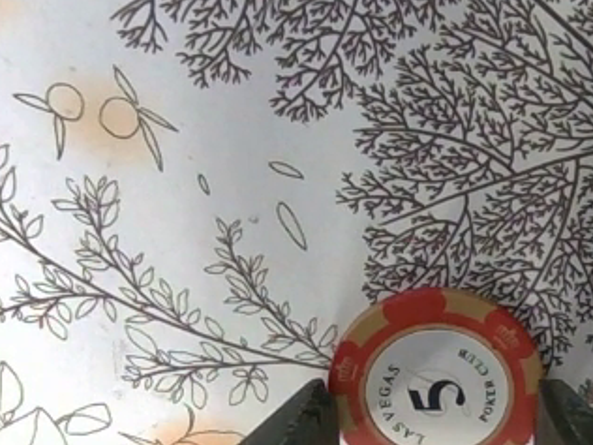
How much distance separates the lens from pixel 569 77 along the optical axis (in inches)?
5.04

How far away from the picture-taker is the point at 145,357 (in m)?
0.15

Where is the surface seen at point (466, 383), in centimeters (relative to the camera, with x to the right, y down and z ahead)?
(3.1, 2.9, 14.4)

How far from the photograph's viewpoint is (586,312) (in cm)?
13.8

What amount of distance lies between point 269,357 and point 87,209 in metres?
0.04

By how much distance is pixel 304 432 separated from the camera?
0.11 metres

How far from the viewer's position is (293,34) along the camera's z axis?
0.13 meters

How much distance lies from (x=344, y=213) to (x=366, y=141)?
0.043 ft

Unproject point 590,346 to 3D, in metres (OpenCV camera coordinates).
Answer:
(0.053, 0.022, 0.140)

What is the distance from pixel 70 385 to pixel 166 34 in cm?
6.8

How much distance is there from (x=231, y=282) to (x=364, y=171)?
1.24 inches

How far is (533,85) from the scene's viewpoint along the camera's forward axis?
13.0cm

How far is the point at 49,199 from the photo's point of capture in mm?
149

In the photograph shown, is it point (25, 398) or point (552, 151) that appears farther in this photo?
point (25, 398)

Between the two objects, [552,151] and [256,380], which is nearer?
[552,151]

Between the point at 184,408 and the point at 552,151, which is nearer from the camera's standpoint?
the point at 552,151

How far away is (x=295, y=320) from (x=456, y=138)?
4.4 cm

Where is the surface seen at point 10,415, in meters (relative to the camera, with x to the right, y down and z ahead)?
(-0.054, 0.037, 0.163)

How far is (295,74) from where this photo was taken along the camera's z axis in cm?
13.6

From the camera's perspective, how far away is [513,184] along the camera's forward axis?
0.13 m

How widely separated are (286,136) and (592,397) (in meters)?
0.07
